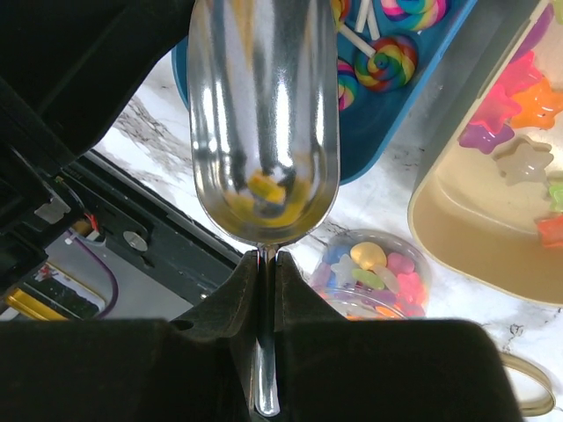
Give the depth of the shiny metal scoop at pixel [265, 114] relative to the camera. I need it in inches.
~5.1 in
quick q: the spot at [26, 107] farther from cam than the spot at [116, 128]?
no
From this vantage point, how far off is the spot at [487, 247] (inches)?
~7.1 in
